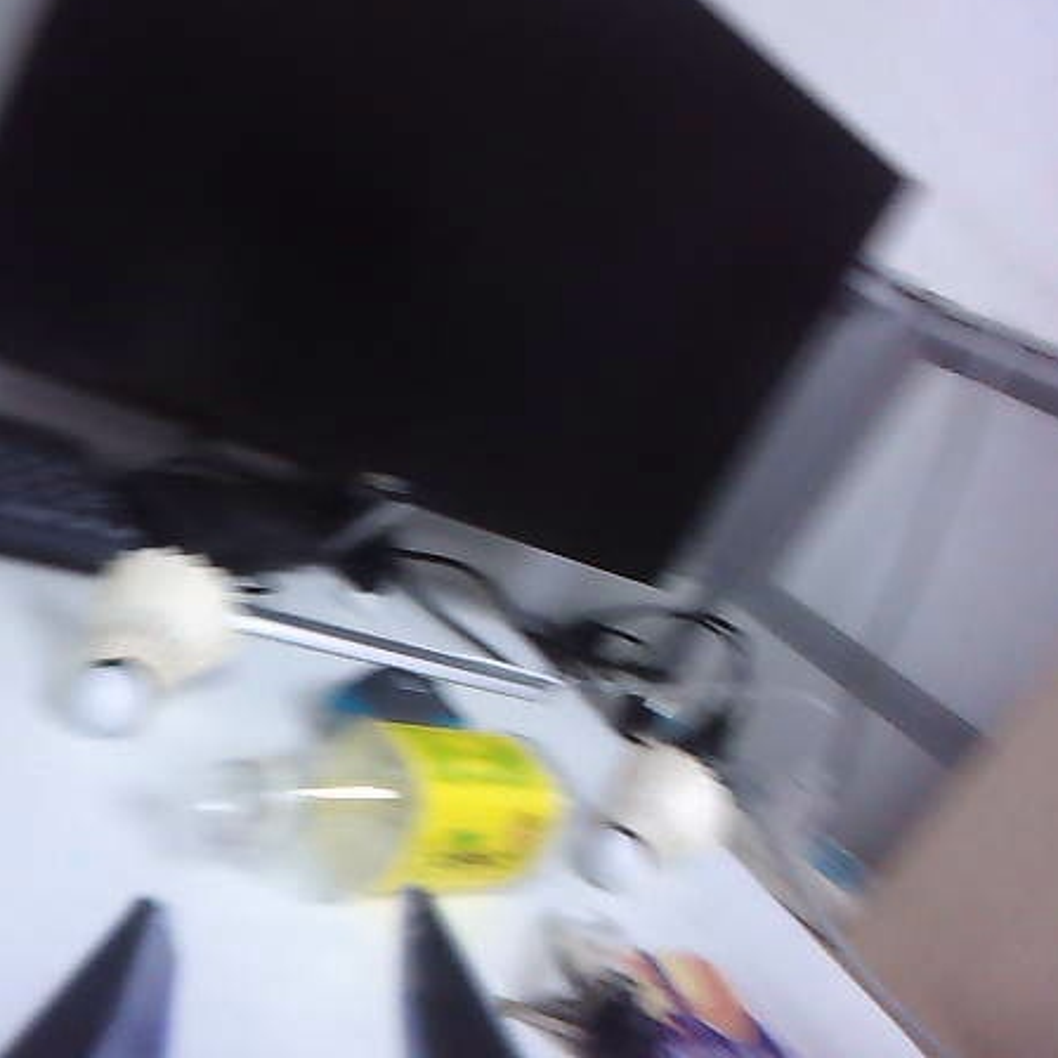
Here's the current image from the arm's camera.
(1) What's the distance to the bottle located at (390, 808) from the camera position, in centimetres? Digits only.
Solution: 39.6
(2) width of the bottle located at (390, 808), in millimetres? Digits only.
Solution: 63
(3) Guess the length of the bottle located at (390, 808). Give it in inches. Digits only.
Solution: 6.1
